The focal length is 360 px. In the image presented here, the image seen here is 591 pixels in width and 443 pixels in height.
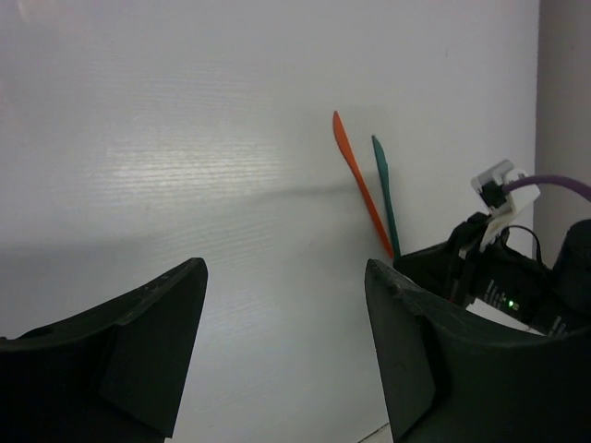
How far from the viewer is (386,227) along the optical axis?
0.433 m

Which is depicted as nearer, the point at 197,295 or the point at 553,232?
the point at 197,295

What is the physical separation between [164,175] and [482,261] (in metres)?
0.300

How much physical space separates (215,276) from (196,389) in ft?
0.336

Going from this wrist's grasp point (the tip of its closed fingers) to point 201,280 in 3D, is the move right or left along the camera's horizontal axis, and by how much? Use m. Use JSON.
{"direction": "left", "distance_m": 0.032}

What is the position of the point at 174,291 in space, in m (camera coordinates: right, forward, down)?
(-0.038, 0.114, 0.022)

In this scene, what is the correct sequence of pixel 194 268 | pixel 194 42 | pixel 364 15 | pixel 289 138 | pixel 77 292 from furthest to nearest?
1. pixel 364 15
2. pixel 289 138
3. pixel 194 42
4. pixel 77 292
5. pixel 194 268

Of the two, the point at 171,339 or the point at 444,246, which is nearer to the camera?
the point at 171,339

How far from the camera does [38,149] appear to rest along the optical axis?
0.240 metres

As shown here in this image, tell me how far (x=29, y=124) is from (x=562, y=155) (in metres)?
0.804

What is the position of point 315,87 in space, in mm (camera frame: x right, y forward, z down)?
(21, 359, -137)

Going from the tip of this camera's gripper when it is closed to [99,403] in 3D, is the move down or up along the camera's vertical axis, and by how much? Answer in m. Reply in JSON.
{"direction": "down", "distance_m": 0.020}

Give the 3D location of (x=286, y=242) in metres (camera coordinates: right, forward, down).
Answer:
(-0.008, 0.355, 0.019)

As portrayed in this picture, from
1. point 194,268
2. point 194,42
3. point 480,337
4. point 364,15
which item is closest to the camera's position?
point 480,337

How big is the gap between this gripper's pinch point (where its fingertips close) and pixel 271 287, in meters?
0.206

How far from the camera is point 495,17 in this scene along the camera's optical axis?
0.537m

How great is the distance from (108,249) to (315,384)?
25.7 centimetres

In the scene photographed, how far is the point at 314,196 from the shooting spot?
369mm

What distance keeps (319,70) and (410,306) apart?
0.323m

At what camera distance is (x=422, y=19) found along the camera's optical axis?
1.451 feet

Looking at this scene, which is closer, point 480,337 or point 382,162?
point 480,337

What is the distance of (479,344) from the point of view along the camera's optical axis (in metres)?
0.056

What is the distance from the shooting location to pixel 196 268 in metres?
0.138

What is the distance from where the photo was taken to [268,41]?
0.327 metres

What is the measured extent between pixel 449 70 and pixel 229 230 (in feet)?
1.233

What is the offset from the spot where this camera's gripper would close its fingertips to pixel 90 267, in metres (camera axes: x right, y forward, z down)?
(-0.144, 0.112, 0.016)

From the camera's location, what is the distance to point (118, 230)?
271mm
